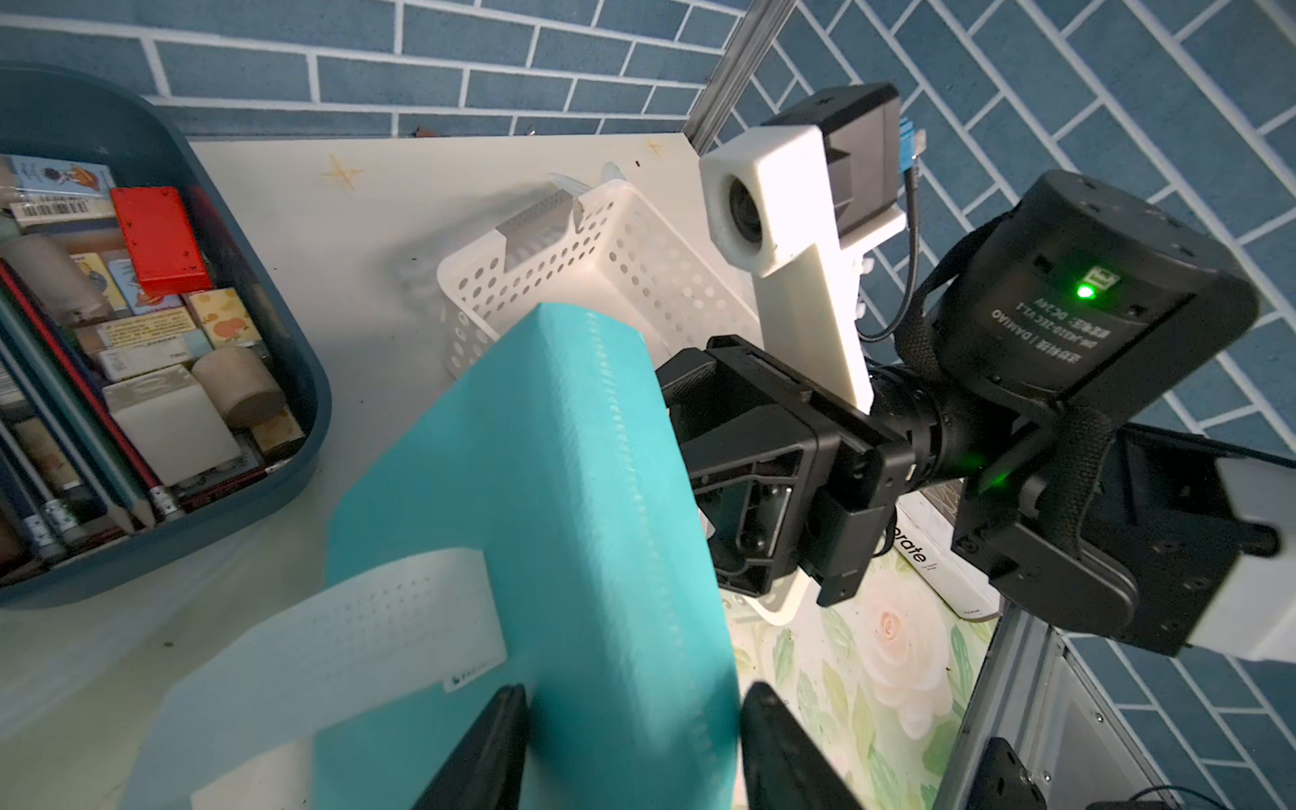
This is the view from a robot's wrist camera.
### Which of these two is further from the camera: the white perforated basket, the red box?
the white perforated basket

### Check the length of the red box. No need to be exact. Write numbers in words.
six centimetres

### Estimate, in the real 3D scene, the distance from the dark blue bin at (96, 119) to the white perforated basket at (591, 251). No need to be exact. Write numbers in words.
thirty-one centimetres

